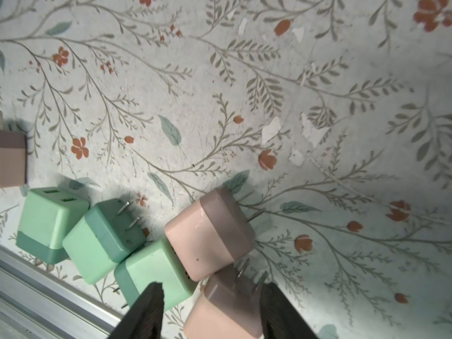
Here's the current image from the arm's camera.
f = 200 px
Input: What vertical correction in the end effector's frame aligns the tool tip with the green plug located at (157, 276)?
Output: Down by 0.9 inches
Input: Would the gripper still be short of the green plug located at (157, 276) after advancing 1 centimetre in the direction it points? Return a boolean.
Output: True
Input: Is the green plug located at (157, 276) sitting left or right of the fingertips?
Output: left
